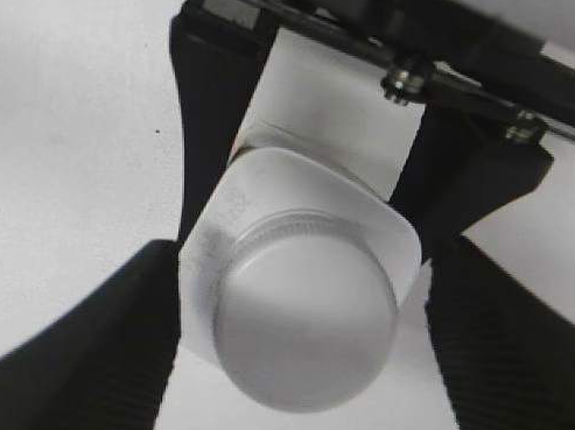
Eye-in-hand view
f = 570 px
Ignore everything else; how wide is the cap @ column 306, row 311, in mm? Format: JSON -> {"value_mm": 34}
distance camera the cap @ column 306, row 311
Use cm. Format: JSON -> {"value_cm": 10.8}
